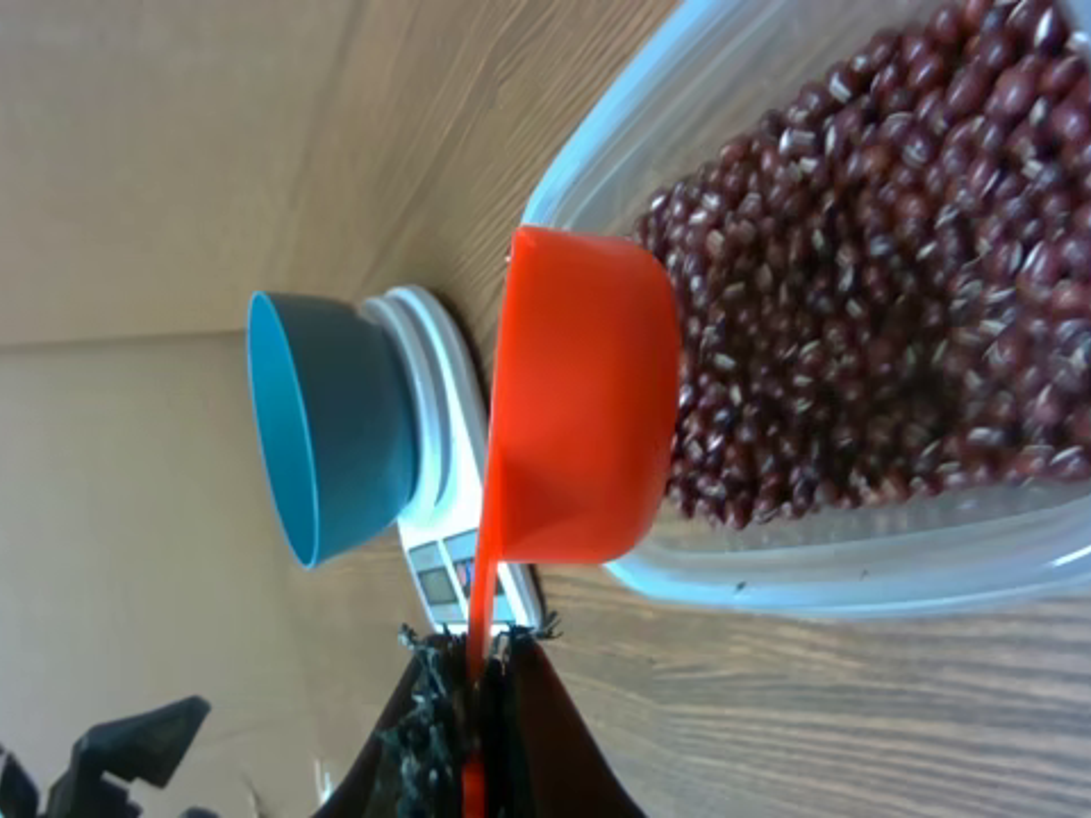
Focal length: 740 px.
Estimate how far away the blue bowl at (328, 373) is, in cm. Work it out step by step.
Physical size ≈ 13.6 cm
Edges: (315, 298), (354, 543)
Size in the image = √((354 - 315)² + (543 - 298)²) = 248 px
Distance = focal length · physical size / size in the image = 740 · 13.6 / 248 = 40.6 cm
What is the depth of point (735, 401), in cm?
18.4
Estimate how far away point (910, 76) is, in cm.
14.3
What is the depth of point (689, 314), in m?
0.194
